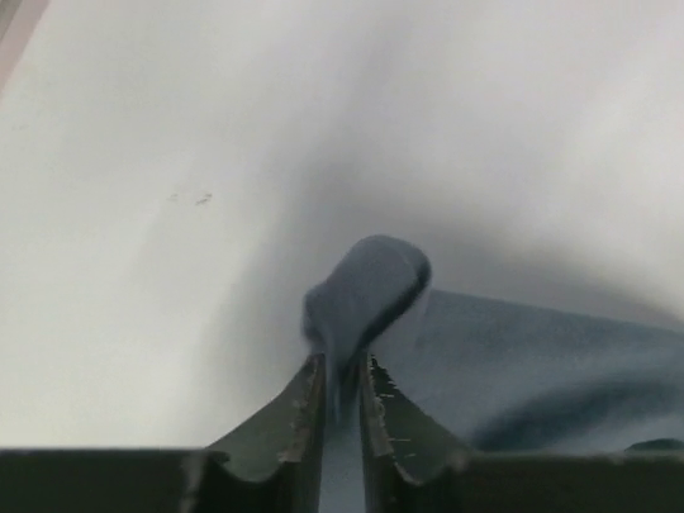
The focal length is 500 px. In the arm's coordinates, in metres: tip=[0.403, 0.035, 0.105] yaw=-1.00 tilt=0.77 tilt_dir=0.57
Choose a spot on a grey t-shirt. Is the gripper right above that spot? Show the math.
Grey t-shirt: at (545, 367)
Where the gripper would land: (342, 323)
Gap right in the picture ≈ 0.088 m
Gap up in the picture ≈ -0.016 m
Picture right, in the arm's axes = (cos(yaw), sin(yaw)) = (cos(-1.00), sin(-1.00)) = (0.540, -0.841)
Picture up, in the arm's axes = (-sin(yaw), cos(yaw)) = (0.841, 0.540)
Move = gap right * picture right + gap up * picture up = 0.088 * (0.540, -0.841) + (-0.016) * (0.841, 0.540) = (0.034, -0.083) m
Target = tip + move = (0.403, 0.035) + (0.034, -0.083) = (0.437, -0.048) m
Distance to move = sqrt(0.034^2 + (-0.083)^2) = 0.090 m
Lined up (within 0.02 m)? 0.090 >= 0.02, so no
